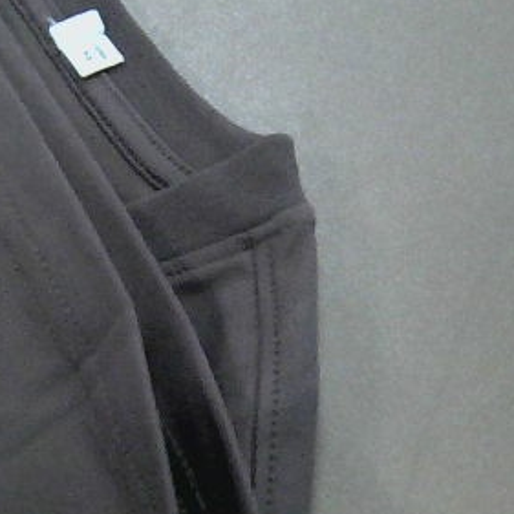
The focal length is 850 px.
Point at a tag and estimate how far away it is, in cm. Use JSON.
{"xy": [86, 46], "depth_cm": 21.6}
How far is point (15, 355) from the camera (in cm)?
18.9
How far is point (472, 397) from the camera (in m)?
0.178
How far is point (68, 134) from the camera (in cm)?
20.7
